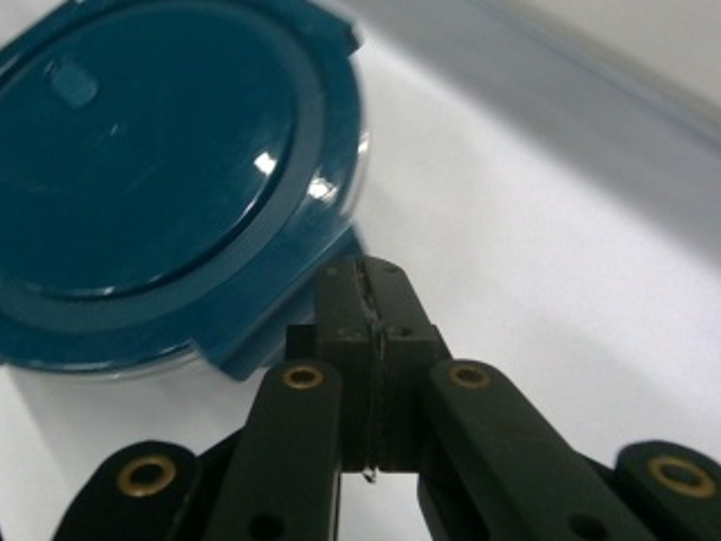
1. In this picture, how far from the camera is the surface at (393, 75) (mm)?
234 millimetres
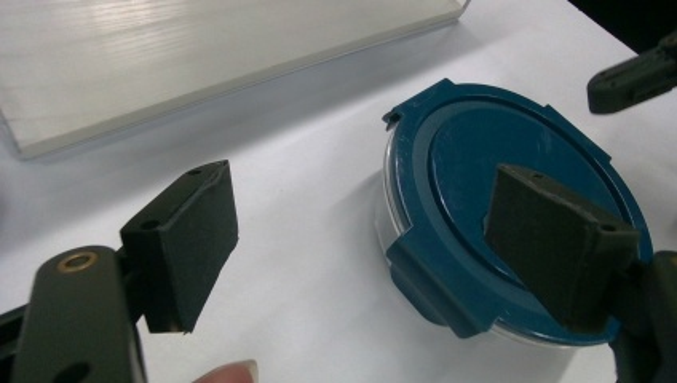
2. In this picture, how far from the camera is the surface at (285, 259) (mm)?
197 millimetres
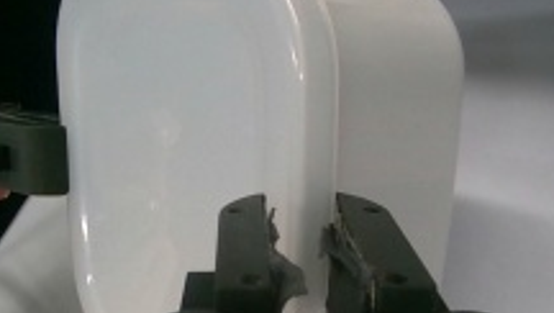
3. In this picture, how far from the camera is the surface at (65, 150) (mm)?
191 millimetres
